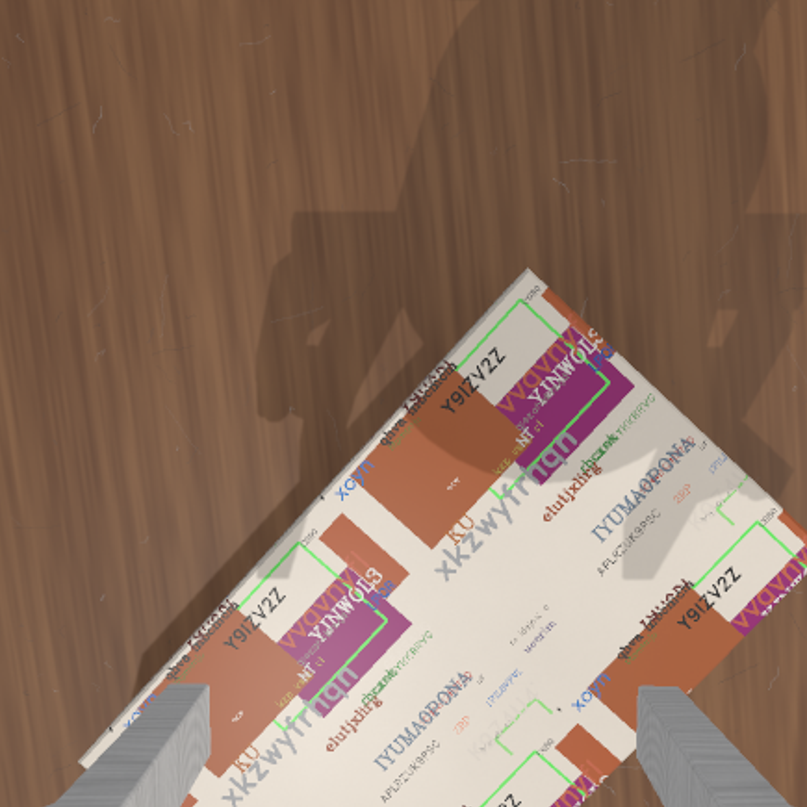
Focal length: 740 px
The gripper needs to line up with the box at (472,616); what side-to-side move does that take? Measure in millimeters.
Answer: right: 11 millimeters
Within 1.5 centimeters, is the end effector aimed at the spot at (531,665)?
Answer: nope
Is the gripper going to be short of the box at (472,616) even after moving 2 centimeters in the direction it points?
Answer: yep
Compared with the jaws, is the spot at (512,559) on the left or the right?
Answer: right
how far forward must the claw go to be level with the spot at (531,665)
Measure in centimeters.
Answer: 4.3 centimeters
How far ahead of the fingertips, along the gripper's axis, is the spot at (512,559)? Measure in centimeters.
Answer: 4.3 centimeters
